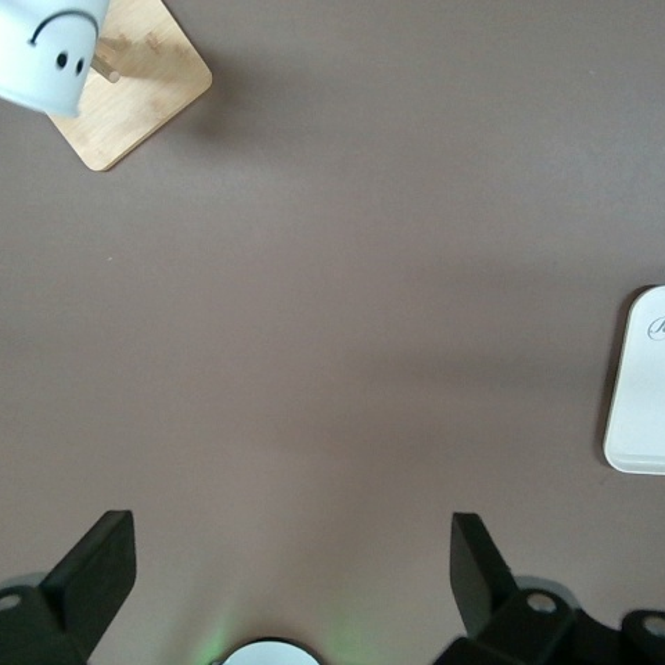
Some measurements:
What is the depth gap between the gripper fingertips and the cup @ 11,57, along the approach direction only (centimeters)? Use a full sentence.
Projected onto the approach axis, the distance from the fingertips to the cup @ 11,57 comes to 13.0 cm.
how much to nudge the hand left or right for the cup @ 11,57
I need it in centimeters. Use a full sentence.
The horizontal offset in the image from the tool tip to the cup @ 11,57 is 15.4 cm to the left.
